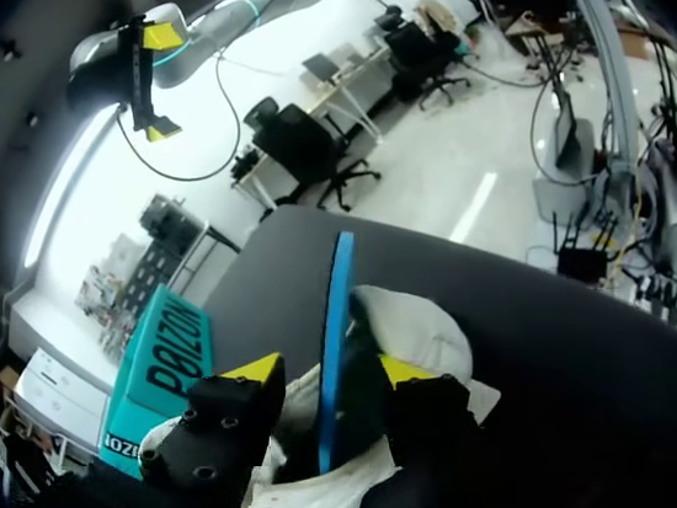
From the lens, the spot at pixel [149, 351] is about 325 mm away.
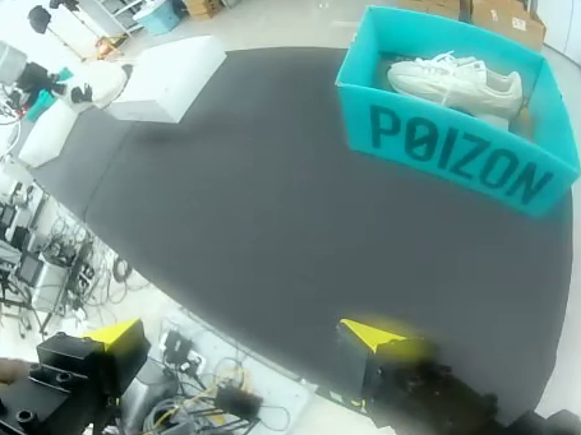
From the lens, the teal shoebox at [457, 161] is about 358 mm away.
